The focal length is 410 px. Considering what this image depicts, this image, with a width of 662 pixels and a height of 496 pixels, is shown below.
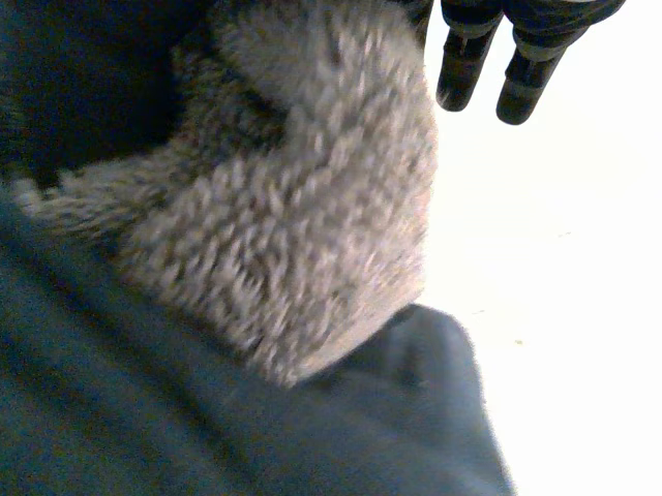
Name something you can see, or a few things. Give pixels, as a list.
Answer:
- dark blue garment [207,413]

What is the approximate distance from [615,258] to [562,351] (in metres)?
0.125

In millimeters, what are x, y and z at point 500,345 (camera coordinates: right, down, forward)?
(196, 115, 461)

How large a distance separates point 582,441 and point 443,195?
310 millimetres

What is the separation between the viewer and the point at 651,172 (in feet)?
1.560

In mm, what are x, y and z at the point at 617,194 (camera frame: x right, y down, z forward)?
(341, -59, 476)

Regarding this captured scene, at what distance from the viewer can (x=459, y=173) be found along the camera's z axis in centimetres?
50.5

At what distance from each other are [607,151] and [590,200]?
67 millimetres

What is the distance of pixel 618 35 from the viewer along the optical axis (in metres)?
0.513

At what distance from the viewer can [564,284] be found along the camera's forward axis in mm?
464

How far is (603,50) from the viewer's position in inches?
20.14

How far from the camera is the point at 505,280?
0.474 m

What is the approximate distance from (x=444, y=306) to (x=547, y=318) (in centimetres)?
11.5

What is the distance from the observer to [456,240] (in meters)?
0.489

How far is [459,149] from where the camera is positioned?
51.1cm
